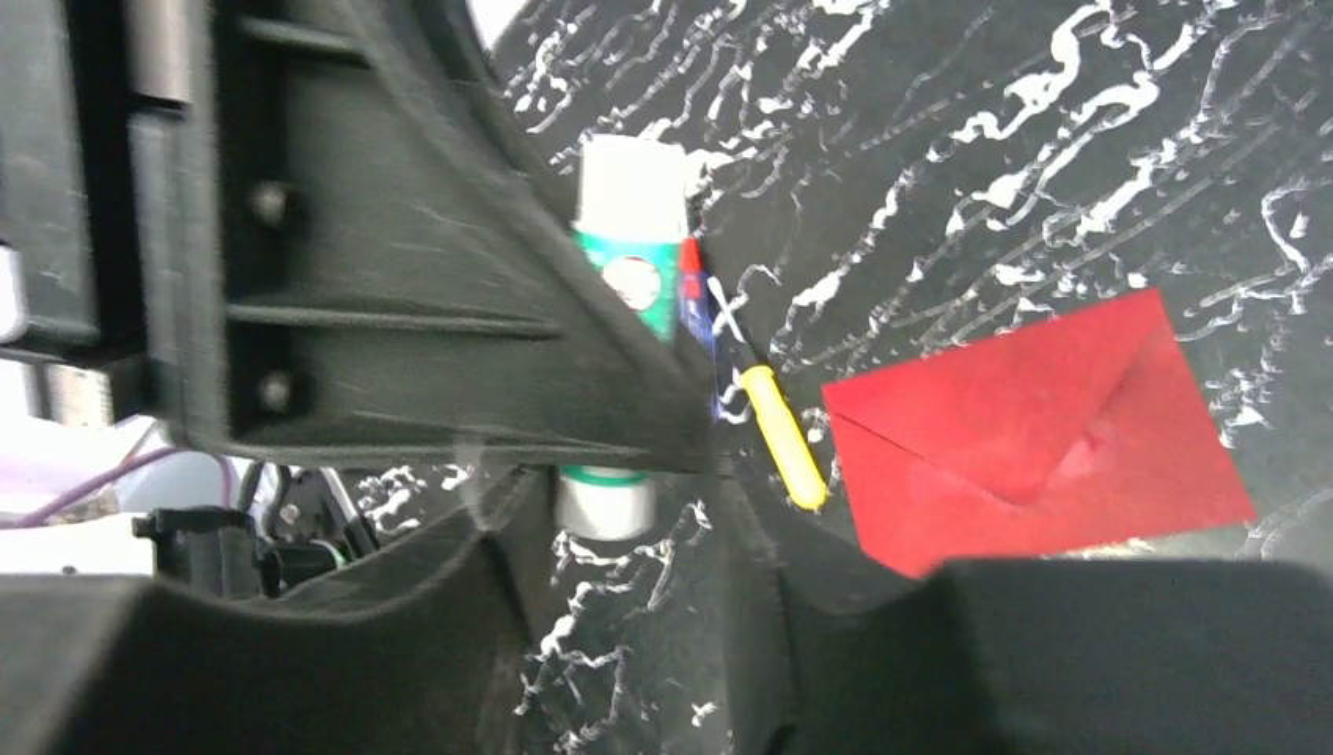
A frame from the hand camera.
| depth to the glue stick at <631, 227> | 4.6 inches |
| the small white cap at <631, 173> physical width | 0.7 inches |
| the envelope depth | 12.8 inches |
